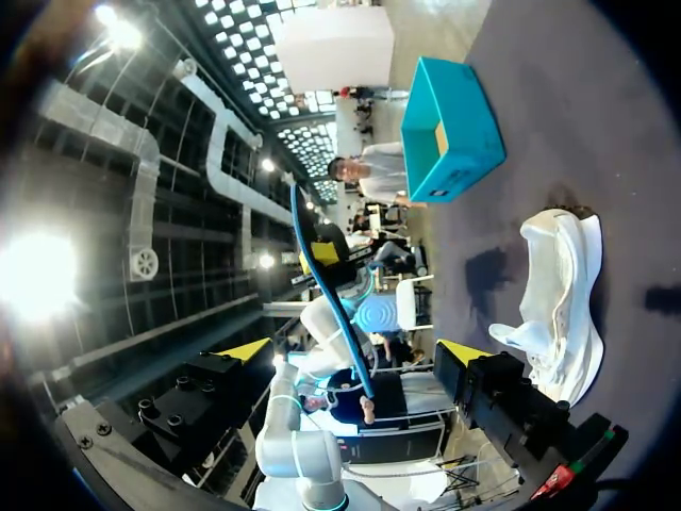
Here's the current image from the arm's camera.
The depth of the spot at pixel <230, 143> is 15 ft.
The 3D distance between the spot at pixel <230, 143> and the insole at pixel <325, 283> comes to 21 ft.
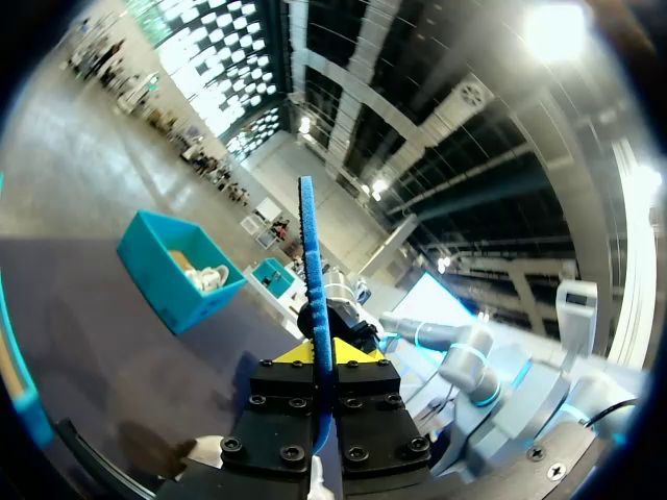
The depth of the spot at pixel <212, 204> is 17 ft.
The 3D distance between the spot at pixel <290, 119> and the spot at pixel <473, 281> comes to 31 ft.
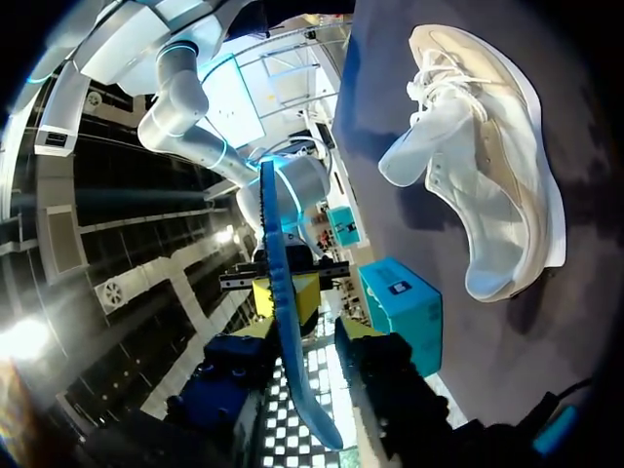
The depth of the spot at pixel <292, 118> is 13 ft.
The 3D distance between the spot at pixel <196, 248> and the spot at pixel <292, 118> comes to 15 ft.
